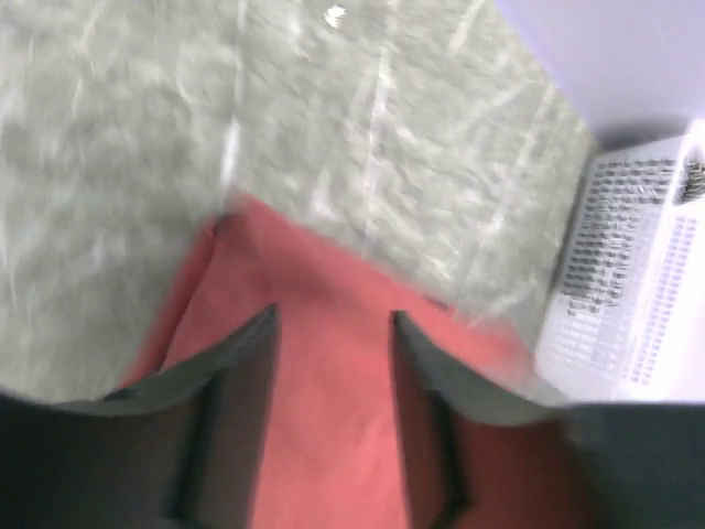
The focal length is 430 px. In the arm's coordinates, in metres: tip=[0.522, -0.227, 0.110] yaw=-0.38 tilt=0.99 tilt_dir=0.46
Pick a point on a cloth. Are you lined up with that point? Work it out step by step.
Cloth: pixel (332, 465)
Going straight down, the gripper lands at: (205, 273)
Offset right in the picture: about 0.084 m
Offset up in the picture: about -0.152 m
Picture right, in the arm's axes = (cos(yaw), sin(yaw)) = (cos(-0.38), sin(-0.38)) = (0.929, -0.371)
Picture up, in the arm's axes = (-sin(yaw), cos(yaw)) = (0.371, 0.929)
Move = offset right * picture right + offset up * picture up = 0.084 * (0.929, -0.371) + (-0.152) * (0.371, 0.929) = (0.022, -0.172) m
New position = tip + move = (0.522, -0.227) + (0.022, -0.172) = (0.544, -0.399) m
Length of the move = sqrt(0.022^2 + (-0.172)^2) = 0.173 m
Lined up (within 0.02 m)? 0.173 >= 0.02, so no
